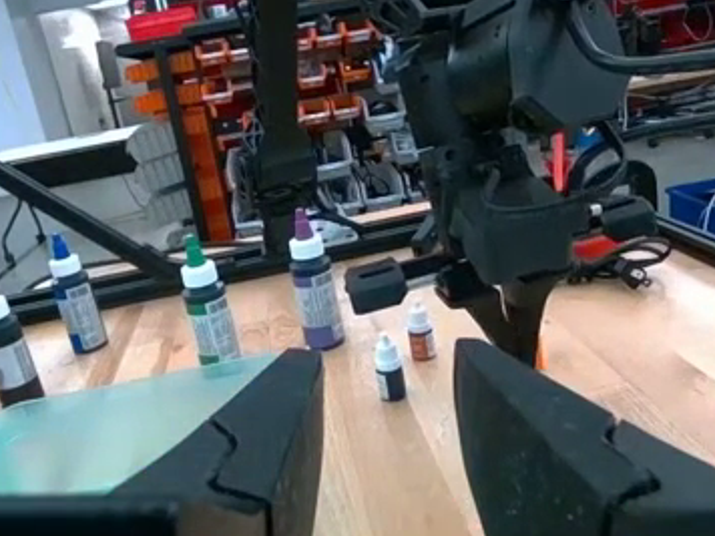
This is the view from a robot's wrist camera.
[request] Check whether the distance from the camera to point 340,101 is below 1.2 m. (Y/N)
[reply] N.
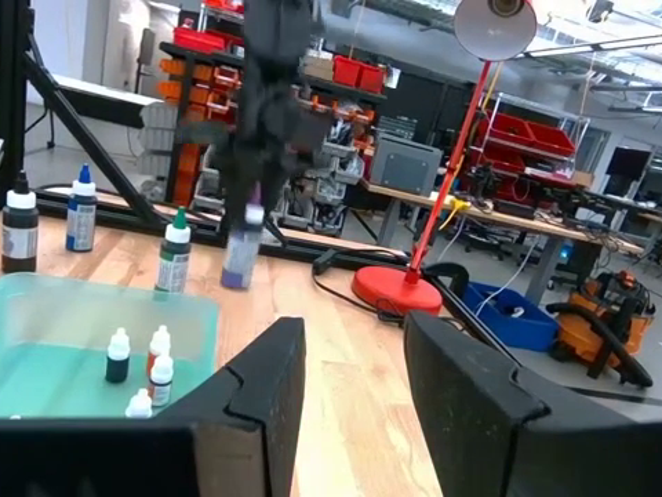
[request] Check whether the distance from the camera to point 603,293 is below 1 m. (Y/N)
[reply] N.
